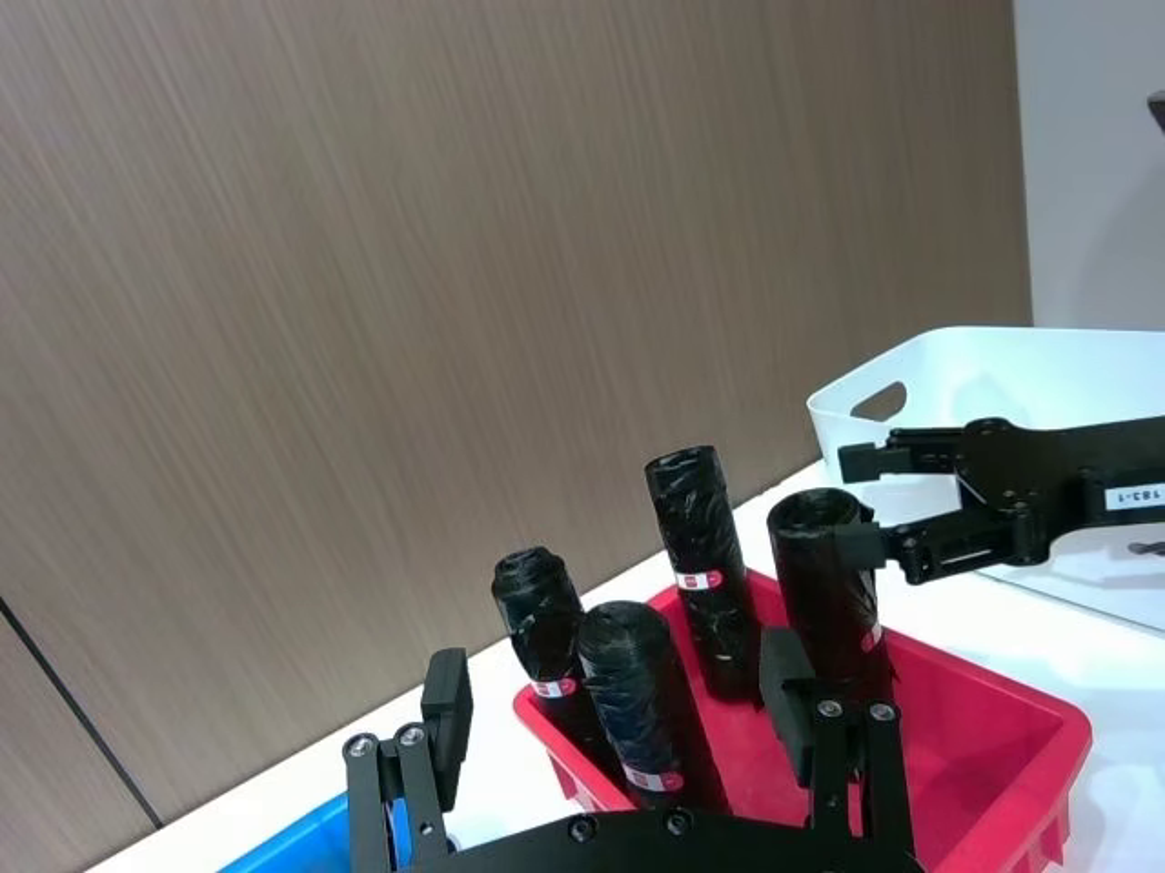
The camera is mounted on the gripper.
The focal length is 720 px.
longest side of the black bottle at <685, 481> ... 6.3 in
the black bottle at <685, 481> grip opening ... 1.6 in
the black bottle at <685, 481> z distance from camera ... 16.7 in
